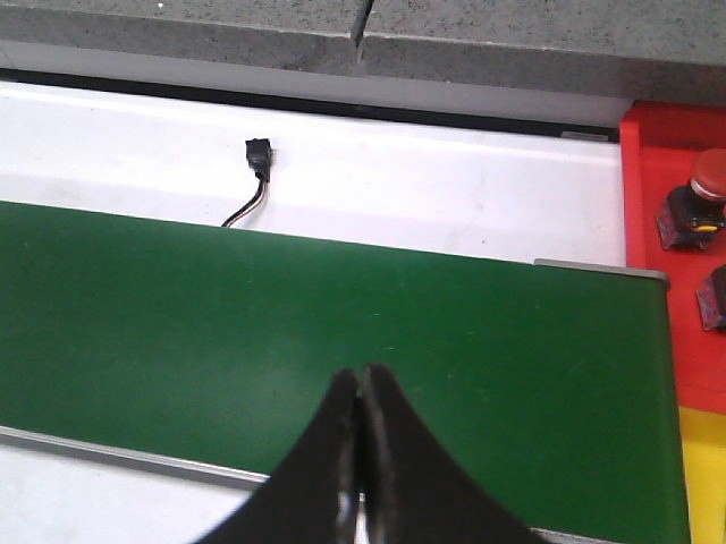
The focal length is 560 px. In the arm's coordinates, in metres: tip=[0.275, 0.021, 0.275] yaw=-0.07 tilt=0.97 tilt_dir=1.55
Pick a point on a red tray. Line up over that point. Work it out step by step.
Red tray: at (661, 135)
Spot straight below the gripper: below the picture
Offset right in the picture: about 0.224 m
Offset up in the picture: about 0.298 m
Picture right, in the arm's axes = (cos(yaw), sin(yaw)) = (cos(-0.07), sin(-0.07)) = (0.998, -0.070)
Picture up, in the arm's axes = (-sin(yaw), cos(yaw)) = (0.070, 0.998)
Move = offset right * picture right + offset up * picture up = 0.224 * (0.998, -0.070) + 0.298 * (0.070, 0.998) = (0.244, 0.282) m
Goal = tip + move = (0.275, 0.021) + (0.244, 0.282) = (0.519, 0.303) m
Distance to move = sqrt(0.244^2 + 0.282^2) = 0.373 m
Lined up already (within 0.02 m)? 0.373 >= 0.02, so no
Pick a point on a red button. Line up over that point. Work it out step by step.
Red button: at (709, 167)
Spot straight below the gripper: below the picture
Offset right in the picture: about 0.208 m
Offset up in the picture: about 0.210 m
Picture right, in the arm's axes = (cos(yaw), sin(yaw)) = (cos(-0.07), sin(-0.07)) = (0.998, -0.070)
Picture up, in the arm's axes = (-sin(yaw), cos(yaw)) = (0.070, 0.998)
Move = offset right * picture right + offset up * picture up = 0.208 * (0.998, -0.070) + 0.210 * (0.070, 0.998) = (0.222, 0.195) m
Goal = tip + move = (0.275, 0.021) + (0.222, 0.195) = (0.497, 0.216) m
Distance to move = sqrt(0.222^2 + 0.195^2) = 0.295 m
Lined up already (within 0.02 m)? 0.295 >= 0.02, so no
